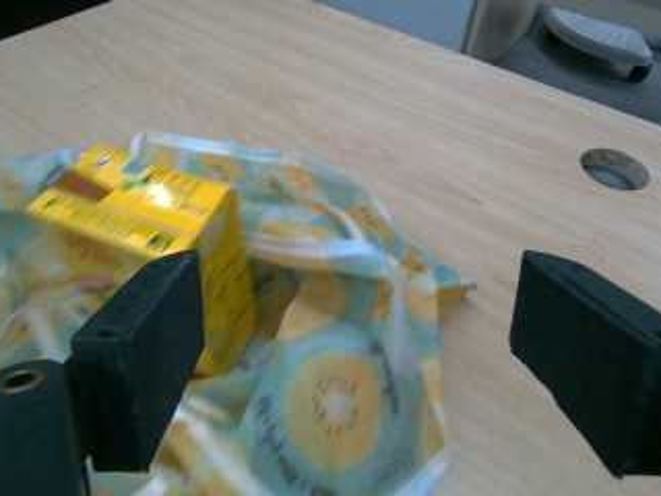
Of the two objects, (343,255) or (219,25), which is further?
(219,25)

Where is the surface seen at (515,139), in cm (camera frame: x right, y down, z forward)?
(15.0, -8.8, 36.7)

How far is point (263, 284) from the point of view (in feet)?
0.811

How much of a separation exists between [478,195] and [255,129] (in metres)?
0.182

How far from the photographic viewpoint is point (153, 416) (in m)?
0.072

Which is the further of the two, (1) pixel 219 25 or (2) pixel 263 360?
(1) pixel 219 25

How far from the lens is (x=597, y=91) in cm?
149.4

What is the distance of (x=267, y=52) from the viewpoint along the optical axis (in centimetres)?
44.9

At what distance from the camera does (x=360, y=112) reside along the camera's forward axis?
0.384 meters

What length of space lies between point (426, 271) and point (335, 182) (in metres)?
0.076

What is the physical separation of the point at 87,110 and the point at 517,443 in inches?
15.58

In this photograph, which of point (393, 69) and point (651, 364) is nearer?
point (651, 364)

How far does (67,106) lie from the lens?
1.240 ft

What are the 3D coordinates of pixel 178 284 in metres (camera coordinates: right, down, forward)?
(-0.029, 0.007, 0.084)

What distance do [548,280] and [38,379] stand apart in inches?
3.39

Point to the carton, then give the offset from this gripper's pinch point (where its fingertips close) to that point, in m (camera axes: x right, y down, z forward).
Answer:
(151, 220), offset (-0.067, -0.016, 0.038)

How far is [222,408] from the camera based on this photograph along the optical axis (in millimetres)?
192

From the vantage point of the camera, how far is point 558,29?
1619 mm
